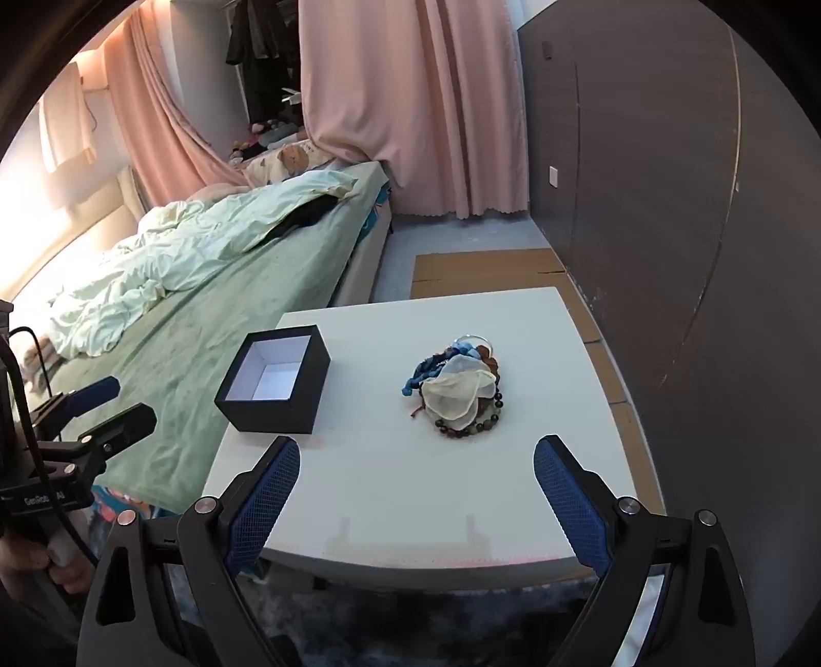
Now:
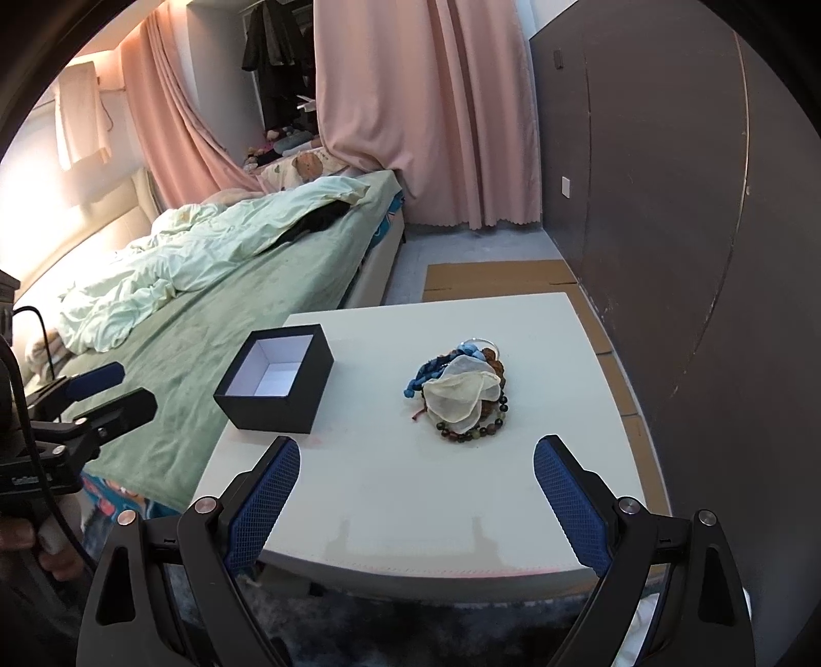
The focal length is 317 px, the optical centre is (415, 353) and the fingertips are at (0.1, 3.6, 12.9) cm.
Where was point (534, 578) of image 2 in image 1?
[533, 565]
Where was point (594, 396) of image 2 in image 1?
[586, 389]
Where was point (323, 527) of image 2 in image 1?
[324, 525]
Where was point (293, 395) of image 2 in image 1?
[294, 398]
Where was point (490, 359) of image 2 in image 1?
[484, 356]
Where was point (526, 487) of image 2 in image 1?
[521, 481]
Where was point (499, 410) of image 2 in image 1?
[495, 406]
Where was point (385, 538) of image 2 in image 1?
[385, 534]
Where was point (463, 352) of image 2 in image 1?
[458, 351]
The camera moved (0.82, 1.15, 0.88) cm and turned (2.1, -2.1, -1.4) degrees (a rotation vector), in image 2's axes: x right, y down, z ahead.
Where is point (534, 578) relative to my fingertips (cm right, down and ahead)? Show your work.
Same point in image 1: (533, 565)
Lens distortion: too large to triangulate
Estimated depth ≈ 18.4 cm
Right of the camera ≈ 9.1 cm
Down from the camera ≈ 17.2 cm
Offset = (right, down, depth) − fingertips = (9.1, 17.2, 18.4) − (0.1, 3.6, 12.9) = (9.0, 13.6, 5.5) cm
Would closing now pinch that exact spot? no
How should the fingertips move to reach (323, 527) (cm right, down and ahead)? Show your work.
Same point in image 1: (324, 525)
Lens distortion: too large to triangulate
Estimated depth ≈ 23.3 cm
Right of the camera ≈ -7.9 cm
Down from the camera ≈ 14.9 cm
Offset = (right, down, depth) − fingertips = (-7.9, 14.9, 23.3) − (0.1, 3.6, 12.9) = (-8.0, 11.3, 10.4) cm
Would closing now pinch that exact spot? no
